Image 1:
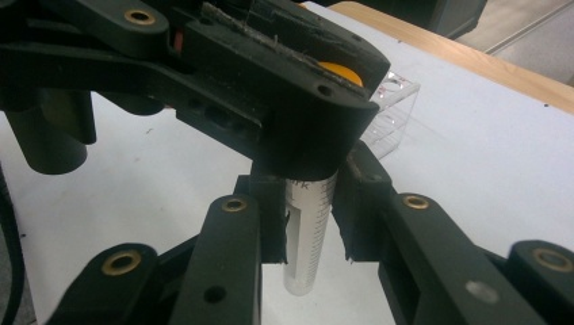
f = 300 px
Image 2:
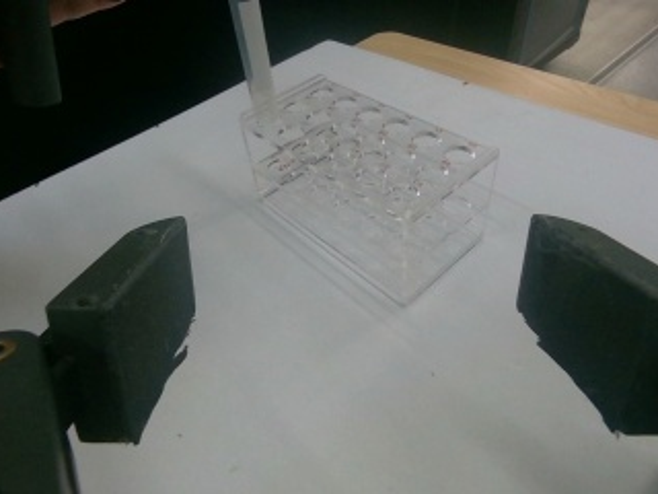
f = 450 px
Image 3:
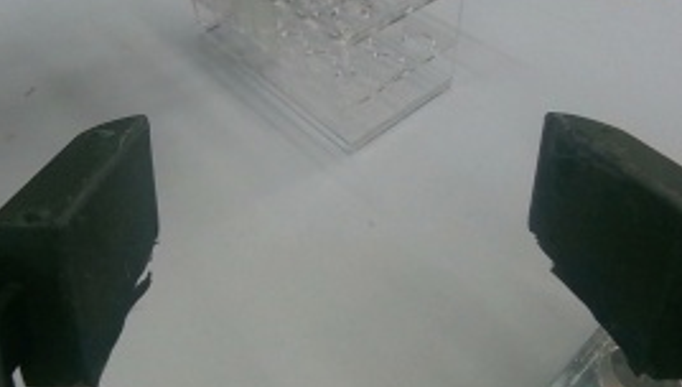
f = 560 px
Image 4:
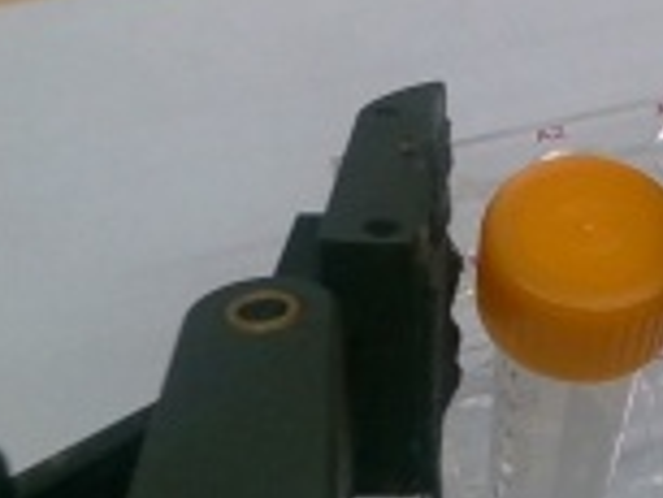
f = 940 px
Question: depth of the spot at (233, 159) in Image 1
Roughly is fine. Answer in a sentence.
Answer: Its depth is about 288mm.

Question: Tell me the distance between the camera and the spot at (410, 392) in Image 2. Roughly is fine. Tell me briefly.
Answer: 236mm or so.

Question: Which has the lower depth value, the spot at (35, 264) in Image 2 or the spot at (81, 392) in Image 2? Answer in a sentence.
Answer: That's the spot at (81, 392) in Image 2.

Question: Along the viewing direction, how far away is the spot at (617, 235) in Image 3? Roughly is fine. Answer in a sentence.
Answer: It's roughly 85mm from the lens.

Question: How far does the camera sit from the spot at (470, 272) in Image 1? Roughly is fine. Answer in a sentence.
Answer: Its depth is about 50mm.

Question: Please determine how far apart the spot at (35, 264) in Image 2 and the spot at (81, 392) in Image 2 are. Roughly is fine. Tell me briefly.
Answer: Close to 319mm.

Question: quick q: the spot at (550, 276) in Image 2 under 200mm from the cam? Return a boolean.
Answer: True

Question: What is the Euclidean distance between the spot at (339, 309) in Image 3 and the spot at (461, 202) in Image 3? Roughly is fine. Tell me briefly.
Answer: Around 82mm, point to point.

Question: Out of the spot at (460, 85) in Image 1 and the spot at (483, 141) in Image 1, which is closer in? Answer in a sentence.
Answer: The spot at (483, 141) in Image 1 is nearer.

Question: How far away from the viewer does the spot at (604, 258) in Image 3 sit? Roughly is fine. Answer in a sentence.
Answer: It's roughly 88mm from the lens.

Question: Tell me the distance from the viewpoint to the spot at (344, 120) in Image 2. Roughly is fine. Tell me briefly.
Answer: Roughly 296mm.

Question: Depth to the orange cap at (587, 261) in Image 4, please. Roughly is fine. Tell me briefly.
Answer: Depth: 76mm.

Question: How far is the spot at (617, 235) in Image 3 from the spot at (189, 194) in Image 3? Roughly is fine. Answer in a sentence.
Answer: That's roughly 228mm.

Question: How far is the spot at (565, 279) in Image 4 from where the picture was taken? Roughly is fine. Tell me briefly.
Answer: Looks like 78mm.

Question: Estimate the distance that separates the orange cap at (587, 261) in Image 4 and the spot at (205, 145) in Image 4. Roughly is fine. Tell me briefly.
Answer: Close to 210mm.

